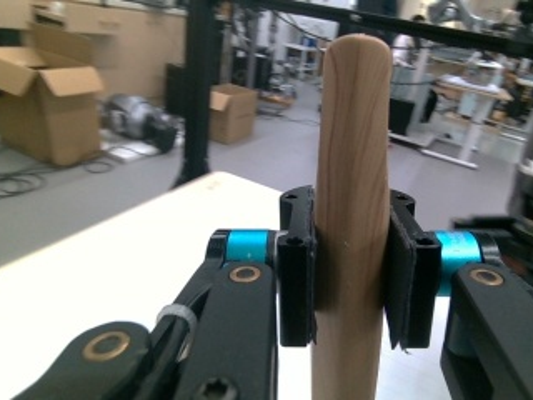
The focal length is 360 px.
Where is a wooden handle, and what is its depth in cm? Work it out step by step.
Position in the image: (353, 167)
Endpoints: (315, 216), (388, 217)
Apparent size = √((388 - 315)² + (217 - 216)²) = 73 px
Physical size ≈ 1.8 cm
Distance = focal length × physical size / apparent size = 360 × 1.8 / 73 = 8.9 cm
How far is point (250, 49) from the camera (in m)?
3.368
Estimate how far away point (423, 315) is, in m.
0.081
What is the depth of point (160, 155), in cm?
229.2
